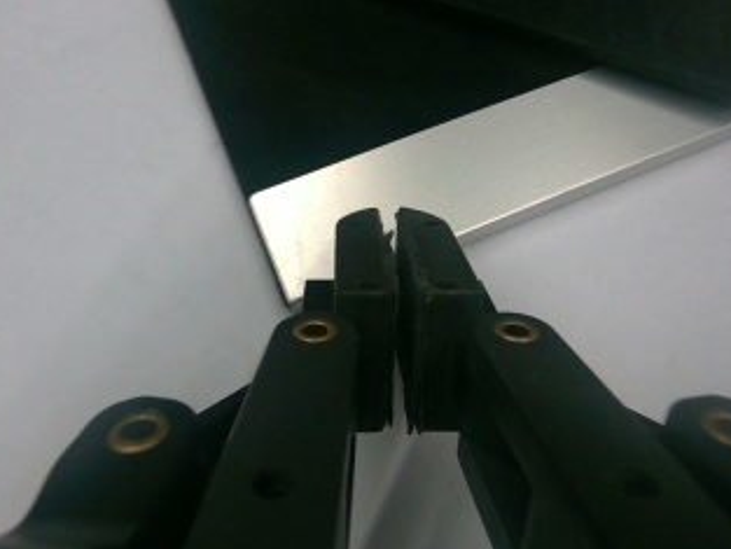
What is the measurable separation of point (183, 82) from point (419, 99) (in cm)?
6.6

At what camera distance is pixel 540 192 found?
0.12 m

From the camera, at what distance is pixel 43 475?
97mm

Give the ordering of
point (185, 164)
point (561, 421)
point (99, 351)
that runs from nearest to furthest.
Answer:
point (561, 421) < point (99, 351) < point (185, 164)

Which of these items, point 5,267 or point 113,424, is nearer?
point 113,424

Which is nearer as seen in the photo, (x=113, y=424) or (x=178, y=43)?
(x=113, y=424)

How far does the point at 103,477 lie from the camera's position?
0.05m

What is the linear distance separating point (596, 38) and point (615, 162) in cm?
4.0

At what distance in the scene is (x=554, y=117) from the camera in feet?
0.43

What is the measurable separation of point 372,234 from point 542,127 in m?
0.07

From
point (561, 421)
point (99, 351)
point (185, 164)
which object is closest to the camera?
point (561, 421)

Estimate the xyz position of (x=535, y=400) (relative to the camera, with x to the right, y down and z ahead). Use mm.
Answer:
(20, 15, 61)

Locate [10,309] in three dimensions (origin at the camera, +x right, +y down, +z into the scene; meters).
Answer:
(-0.080, 0.008, 0.112)

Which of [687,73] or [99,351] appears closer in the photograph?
[99,351]

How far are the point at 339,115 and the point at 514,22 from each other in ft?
0.19

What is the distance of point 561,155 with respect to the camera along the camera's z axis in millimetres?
127

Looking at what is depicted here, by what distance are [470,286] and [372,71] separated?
0.281 feet

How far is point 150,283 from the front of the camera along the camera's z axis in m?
0.11

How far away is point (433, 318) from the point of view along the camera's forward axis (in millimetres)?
78

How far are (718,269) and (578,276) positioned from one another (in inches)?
1.23

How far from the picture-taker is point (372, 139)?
13.0 centimetres

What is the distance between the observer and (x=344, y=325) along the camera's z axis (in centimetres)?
7.5

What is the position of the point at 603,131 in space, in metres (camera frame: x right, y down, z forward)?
(0.061, -0.036, 0.130)
